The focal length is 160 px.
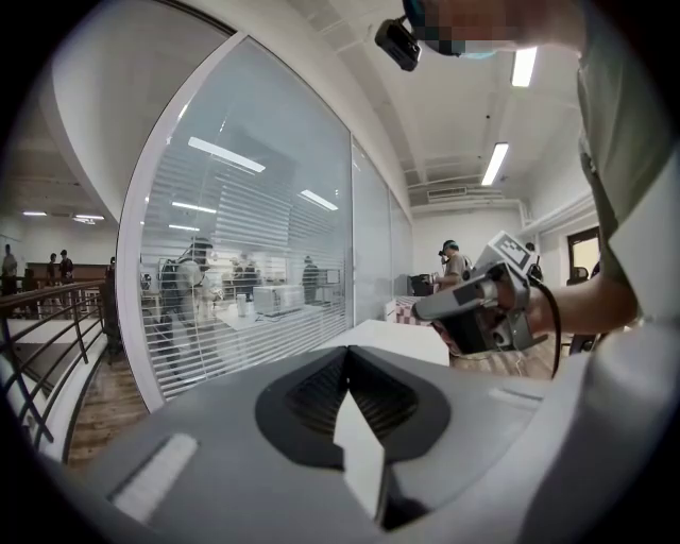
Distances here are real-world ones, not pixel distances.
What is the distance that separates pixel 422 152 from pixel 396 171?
0.668 m

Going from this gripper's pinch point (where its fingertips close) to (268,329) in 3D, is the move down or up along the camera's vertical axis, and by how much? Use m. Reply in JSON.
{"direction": "down", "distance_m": 0.190}

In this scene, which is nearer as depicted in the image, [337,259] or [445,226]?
[337,259]

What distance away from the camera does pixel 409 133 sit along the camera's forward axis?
2055 mm

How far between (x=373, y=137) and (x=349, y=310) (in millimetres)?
2102

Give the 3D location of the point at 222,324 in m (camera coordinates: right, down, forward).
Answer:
(-0.383, 0.179, 0.422)

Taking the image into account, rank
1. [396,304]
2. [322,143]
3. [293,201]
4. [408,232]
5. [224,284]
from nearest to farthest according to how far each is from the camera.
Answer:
[224,284], [293,201], [322,143], [396,304], [408,232]

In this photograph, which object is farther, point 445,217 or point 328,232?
point 445,217

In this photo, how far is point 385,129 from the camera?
2.158 meters

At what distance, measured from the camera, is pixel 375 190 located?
5.341 feet

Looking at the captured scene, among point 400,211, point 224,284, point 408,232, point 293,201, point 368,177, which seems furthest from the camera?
point 408,232

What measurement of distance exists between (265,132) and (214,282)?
0.637m

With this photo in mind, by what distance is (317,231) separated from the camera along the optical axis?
83.5 cm

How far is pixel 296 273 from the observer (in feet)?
2.356

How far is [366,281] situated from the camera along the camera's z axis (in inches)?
51.43

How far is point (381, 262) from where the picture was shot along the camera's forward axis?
1.670m

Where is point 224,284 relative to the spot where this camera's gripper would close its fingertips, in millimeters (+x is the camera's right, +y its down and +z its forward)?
(-384, -3, 328)

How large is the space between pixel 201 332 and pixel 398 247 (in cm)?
247.3

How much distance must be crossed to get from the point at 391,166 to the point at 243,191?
2.617 meters

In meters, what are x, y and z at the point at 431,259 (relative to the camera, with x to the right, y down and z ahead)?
(2.211, -0.217, 3.676)

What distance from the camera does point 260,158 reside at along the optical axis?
52.4cm

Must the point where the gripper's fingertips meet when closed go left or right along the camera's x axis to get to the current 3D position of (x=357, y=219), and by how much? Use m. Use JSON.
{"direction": "right", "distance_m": 0.104}

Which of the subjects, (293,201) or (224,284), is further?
(293,201)

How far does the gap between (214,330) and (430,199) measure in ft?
13.829

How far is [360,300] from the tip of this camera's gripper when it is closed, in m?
1.123

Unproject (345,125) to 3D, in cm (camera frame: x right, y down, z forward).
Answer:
(2.3, -122.1, 109.5)

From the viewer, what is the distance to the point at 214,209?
1.304ft
